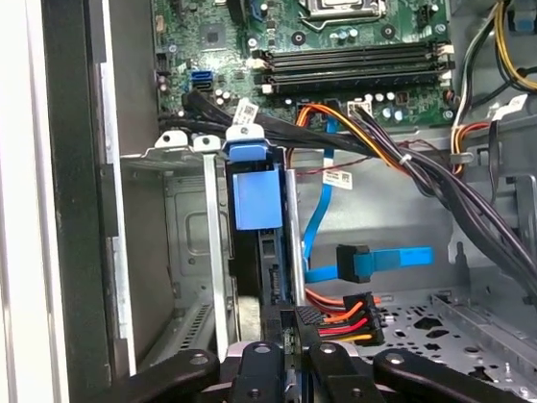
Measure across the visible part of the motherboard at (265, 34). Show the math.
True span: about 24.4 cm
Edge pixels: (155, 34), (448, 34)
Span in pixels = 448 - 155 = 293 px
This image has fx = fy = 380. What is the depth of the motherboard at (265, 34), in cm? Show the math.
Depth = focal length * true span / span in pixels = 380 * 24.4 / 293 = 31.6 cm
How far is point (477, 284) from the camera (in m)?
0.304
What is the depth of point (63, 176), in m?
0.159
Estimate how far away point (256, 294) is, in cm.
18.0
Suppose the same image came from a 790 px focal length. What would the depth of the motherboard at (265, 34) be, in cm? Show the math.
Depth = focal length * true span / span in pixels = 790 * 24.4 / 293 = 65.8 cm
